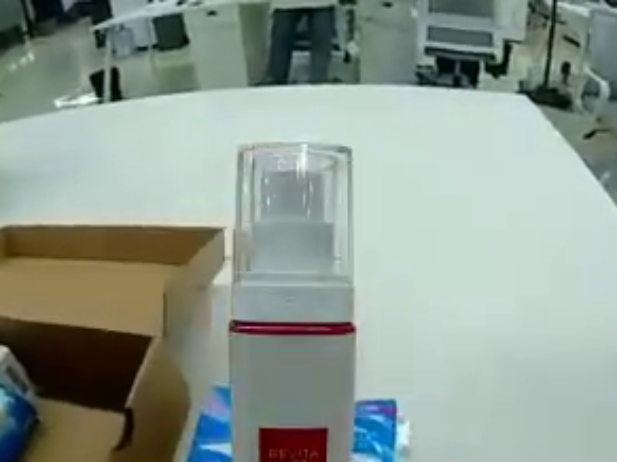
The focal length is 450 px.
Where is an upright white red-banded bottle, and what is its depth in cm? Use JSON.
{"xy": [291, 382], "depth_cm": 9.2}
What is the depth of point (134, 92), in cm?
344.9
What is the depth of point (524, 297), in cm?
41.5
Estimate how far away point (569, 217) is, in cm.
51.0
